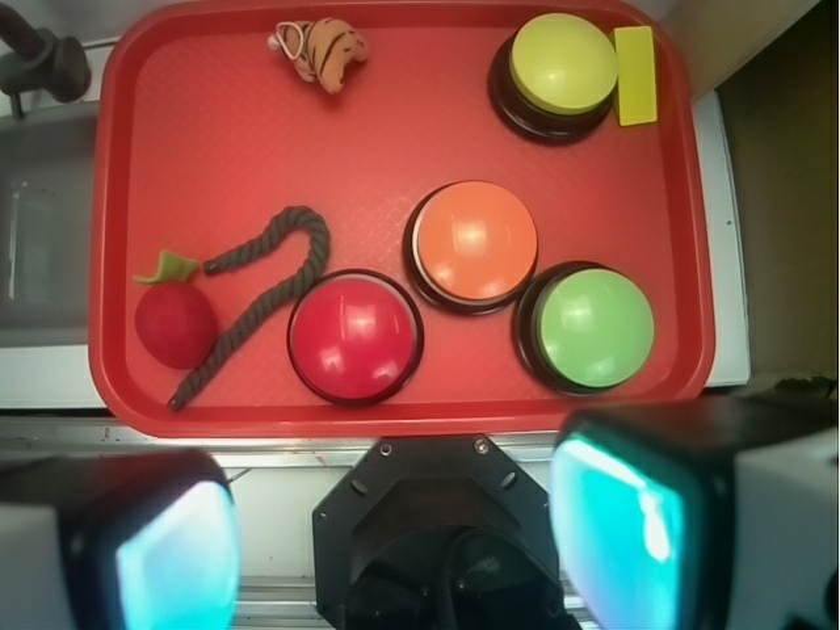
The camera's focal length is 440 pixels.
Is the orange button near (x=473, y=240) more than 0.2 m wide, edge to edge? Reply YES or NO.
NO.
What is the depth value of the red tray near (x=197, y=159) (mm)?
Approximately 288 mm.
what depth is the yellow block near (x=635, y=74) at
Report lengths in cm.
Close to 29.2 cm.
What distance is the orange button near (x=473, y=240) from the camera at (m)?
Close to 0.256 m.
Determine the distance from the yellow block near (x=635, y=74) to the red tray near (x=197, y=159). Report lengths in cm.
I get 31.2 cm.
